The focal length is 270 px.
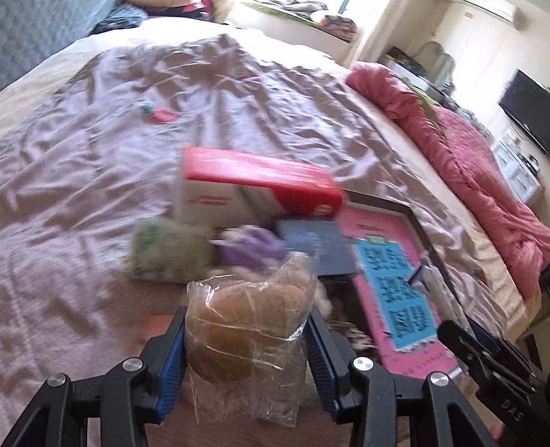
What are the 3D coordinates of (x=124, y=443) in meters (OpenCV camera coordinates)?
(-0.032, 0.047, 0.036)

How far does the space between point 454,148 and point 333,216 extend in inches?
38.12

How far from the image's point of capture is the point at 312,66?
867mm

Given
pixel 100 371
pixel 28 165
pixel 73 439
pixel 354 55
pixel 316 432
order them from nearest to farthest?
pixel 73 439 < pixel 100 371 < pixel 316 432 < pixel 28 165 < pixel 354 55

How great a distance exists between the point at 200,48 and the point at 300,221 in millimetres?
579

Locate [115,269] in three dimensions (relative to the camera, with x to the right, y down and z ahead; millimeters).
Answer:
(-146, 41, 211)

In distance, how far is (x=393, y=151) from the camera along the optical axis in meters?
0.708

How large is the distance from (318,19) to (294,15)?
286 mm

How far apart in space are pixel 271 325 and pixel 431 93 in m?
3.074

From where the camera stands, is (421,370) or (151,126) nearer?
(421,370)

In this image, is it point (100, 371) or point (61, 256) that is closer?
point (100, 371)

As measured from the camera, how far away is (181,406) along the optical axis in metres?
0.160

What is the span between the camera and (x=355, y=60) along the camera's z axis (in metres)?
2.598

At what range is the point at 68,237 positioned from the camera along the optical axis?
21.3 cm

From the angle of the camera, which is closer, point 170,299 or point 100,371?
point 100,371

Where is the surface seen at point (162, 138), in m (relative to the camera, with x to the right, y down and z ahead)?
(-0.172, -0.137, 0.379)

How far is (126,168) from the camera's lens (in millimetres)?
296

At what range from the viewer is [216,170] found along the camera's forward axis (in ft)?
0.792

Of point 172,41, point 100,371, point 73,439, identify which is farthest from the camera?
point 172,41

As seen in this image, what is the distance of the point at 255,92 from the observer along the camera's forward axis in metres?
0.574

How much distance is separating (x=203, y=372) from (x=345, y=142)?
0.616 meters

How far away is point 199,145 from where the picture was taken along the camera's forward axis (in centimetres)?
39.4

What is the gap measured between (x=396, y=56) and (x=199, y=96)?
10.723 ft
